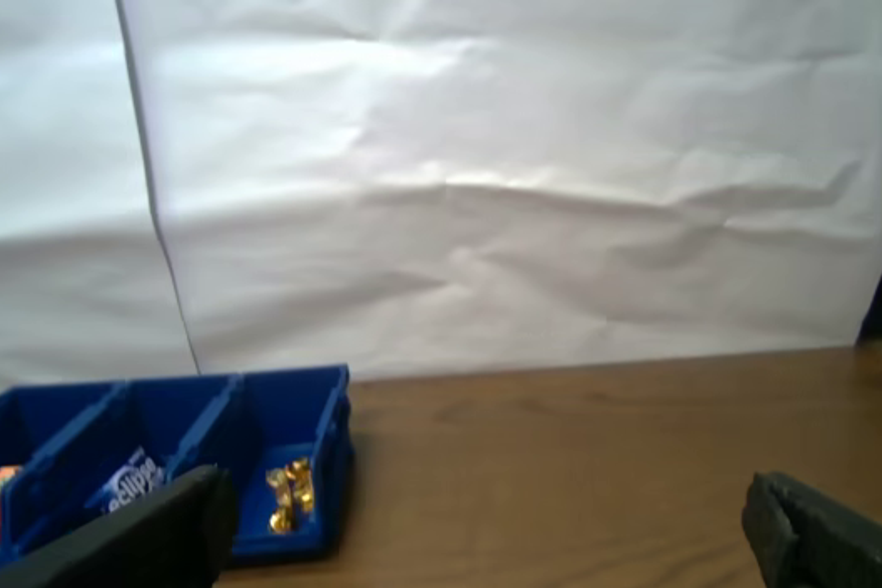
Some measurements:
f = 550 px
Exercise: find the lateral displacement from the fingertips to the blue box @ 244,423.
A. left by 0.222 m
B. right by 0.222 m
A
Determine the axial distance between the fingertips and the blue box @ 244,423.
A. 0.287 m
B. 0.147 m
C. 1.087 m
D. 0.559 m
A
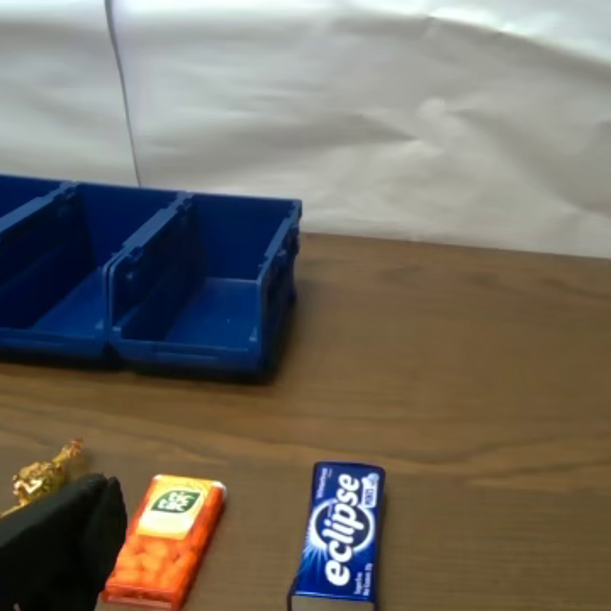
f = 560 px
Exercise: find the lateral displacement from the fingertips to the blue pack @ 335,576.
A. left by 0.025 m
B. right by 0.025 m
A
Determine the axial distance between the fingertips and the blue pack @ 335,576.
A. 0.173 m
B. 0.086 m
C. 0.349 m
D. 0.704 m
B
